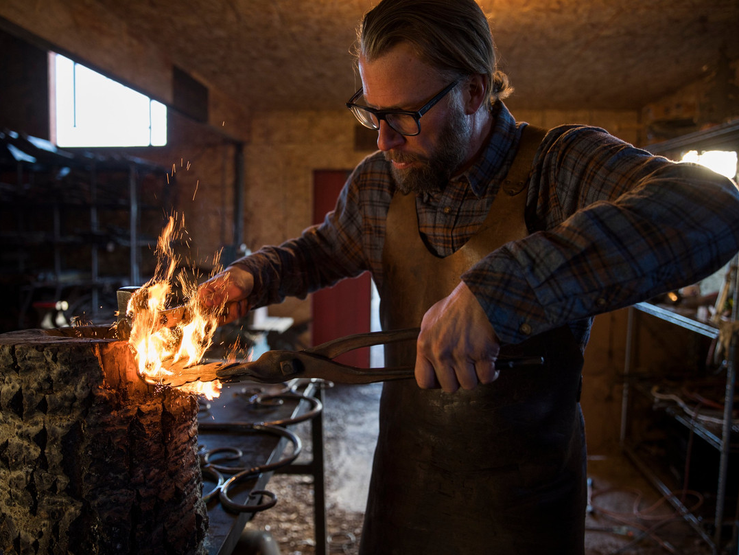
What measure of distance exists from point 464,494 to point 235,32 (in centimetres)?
355

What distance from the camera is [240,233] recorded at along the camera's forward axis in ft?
19.9

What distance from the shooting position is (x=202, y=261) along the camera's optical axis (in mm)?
5916

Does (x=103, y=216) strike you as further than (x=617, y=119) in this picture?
Yes

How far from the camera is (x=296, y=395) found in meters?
2.23

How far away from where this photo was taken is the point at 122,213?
6.89 meters

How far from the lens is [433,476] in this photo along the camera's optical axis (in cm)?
137

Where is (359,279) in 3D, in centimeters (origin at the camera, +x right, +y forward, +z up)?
(-14, 630, -2)

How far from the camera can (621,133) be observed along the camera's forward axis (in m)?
5.58

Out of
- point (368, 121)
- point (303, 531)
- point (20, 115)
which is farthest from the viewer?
point (20, 115)

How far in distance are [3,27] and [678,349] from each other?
6018mm

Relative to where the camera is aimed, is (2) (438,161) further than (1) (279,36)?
No

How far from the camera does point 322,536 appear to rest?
2562 mm

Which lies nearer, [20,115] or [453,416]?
[453,416]

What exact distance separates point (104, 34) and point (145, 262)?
433 cm

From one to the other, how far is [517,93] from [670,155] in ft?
6.18

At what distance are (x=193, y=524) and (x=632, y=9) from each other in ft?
12.2

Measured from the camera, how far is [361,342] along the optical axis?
1036 mm

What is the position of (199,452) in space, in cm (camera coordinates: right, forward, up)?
(-60, 166, -62)

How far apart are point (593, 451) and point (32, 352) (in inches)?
209

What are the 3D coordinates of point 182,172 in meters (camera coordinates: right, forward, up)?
(-2.49, 6.25, 1.39)

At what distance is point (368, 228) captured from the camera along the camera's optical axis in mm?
1654

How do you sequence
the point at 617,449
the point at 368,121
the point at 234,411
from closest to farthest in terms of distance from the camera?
the point at 368,121 → the point at 234,411 → the point at 617,449
